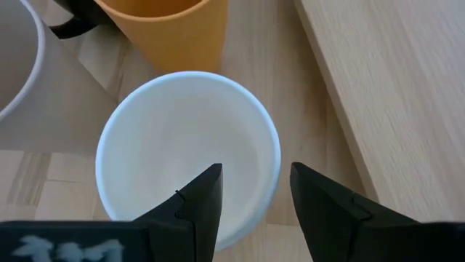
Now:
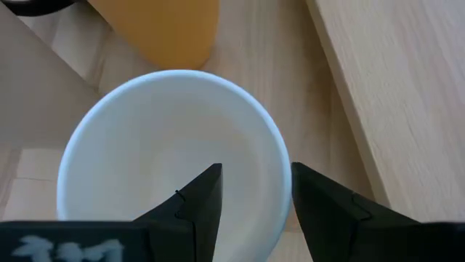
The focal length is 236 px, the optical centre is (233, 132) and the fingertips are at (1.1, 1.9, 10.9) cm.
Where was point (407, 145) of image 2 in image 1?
[393, 147]
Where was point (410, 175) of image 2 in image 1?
[395, 173]
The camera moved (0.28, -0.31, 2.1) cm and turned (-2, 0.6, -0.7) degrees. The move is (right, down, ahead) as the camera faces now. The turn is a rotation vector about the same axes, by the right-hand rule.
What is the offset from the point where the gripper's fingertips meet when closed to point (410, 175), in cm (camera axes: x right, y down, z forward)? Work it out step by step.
Match in image 1: (395, 173)
Lens distortion: small
Without the rotation = (395, 173) rotated by (2, -0.6, 0.7) degrees = (390, 166)
Parallax in x = 390 - 410 = -20 px
Pixels from centre = 390 - 233 = 157 px
Depth = (focal length * move right - pixels from centre * move ahead) / parallax = (236 * 0.28 - 157 * 2.1) / (-20) = (66.08 - 329.7) / (-20) = -263.62 / (-20) = 13.2 cm
Right of the camera = (x - centre x) * depth / focal length = (410 - 233) * 13.2 / 236 = 9.9 cm
Down from the camera = (y - centre y) * depth / focal length = (175 - 132) * 13.2 / 236 = 2.4 cm
From the fingertips = (right, down, depth) - fingertips = (9.9, 2.4, 13.2) - (1.1, 1.9, 10.9) = (8.8, 0.5, 2.3) cm
If I closed now, would that point be between the fingertips? no
